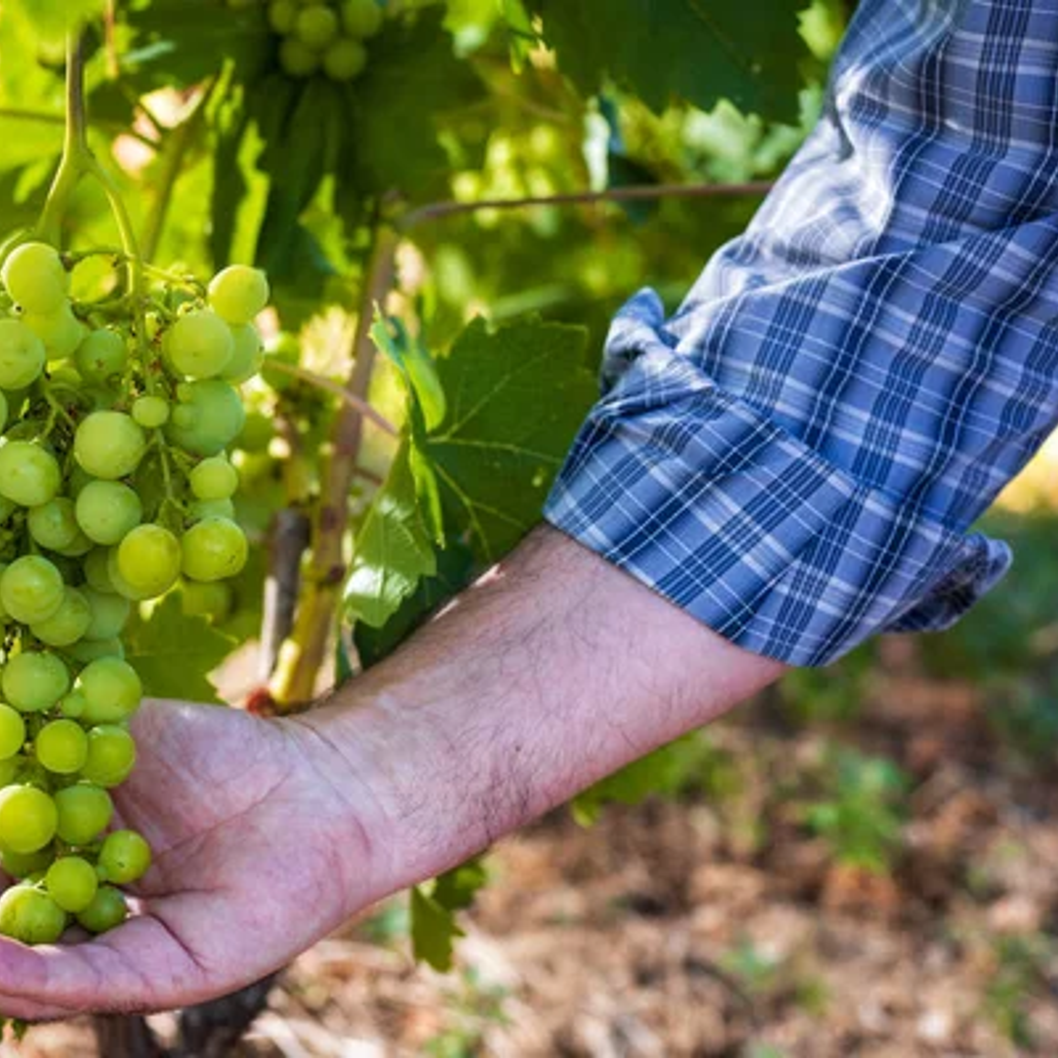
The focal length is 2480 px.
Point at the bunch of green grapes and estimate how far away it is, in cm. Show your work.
Position in the image: (48, 532)
Opposite edges: (38, 940), (54, 252)
Size in the image = √((54 - 38)² + (940 - 252)²) = 688 px
True size ≈ 20.0 cm
Distance from the camera = focal length · true size / size in the image = 2480 · 20.0 / 688 = 72.1 cm
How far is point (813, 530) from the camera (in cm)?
85.3
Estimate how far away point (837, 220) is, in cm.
86.5
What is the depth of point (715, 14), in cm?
93.0
